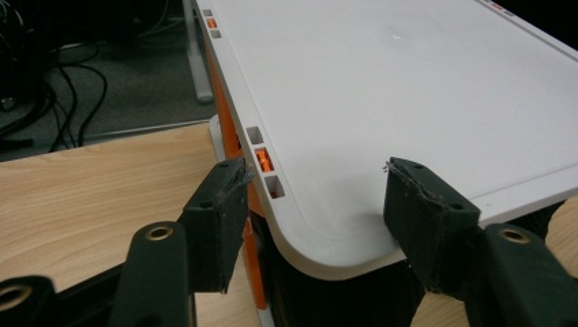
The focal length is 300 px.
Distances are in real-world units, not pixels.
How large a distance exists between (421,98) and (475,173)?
0.165 feet

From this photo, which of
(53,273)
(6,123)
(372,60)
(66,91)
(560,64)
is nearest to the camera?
(372,60)

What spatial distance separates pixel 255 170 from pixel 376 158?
0.051 m

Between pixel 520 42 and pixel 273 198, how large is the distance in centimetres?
22.1

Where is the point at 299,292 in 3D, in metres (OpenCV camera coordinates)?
(0.006, 0.082, 0.189)

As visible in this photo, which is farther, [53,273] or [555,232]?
[555,232]

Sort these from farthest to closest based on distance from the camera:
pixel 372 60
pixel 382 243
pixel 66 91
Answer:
pixel 66 91, pixel 372 60, pixel 382 243

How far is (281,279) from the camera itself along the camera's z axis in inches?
7.79

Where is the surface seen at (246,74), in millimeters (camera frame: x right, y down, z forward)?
(-22, -46, 152)

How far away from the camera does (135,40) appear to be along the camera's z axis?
1.304 m

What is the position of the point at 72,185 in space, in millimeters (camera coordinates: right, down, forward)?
(-215, 22, 291)

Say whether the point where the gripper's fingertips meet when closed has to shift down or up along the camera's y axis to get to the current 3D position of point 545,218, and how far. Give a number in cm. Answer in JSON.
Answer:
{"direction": "down", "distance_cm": 2.7}

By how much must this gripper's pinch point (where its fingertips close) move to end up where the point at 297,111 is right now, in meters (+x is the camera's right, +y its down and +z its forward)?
(-0.006, -0.032, 0.025)

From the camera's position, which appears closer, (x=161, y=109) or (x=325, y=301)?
(x=325, y=301)

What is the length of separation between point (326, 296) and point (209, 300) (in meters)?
0.110

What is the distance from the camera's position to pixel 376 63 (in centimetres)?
17.3

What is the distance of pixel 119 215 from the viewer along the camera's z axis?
0.277 m

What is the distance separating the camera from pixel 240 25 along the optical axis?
0.182 meters

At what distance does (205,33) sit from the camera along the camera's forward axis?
0.571 feet

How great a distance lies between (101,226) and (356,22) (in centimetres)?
27.5

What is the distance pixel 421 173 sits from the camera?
0.083m

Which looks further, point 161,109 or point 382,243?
point 161,109

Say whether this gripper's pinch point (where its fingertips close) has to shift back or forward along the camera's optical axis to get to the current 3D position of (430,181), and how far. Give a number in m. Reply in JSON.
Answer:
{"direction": "back", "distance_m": 0.035}

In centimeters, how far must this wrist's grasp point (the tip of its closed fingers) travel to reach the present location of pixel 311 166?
0.8

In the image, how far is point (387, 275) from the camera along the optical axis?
0.465 ft

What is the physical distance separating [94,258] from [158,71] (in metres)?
1.423

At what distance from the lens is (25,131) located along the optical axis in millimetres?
1154
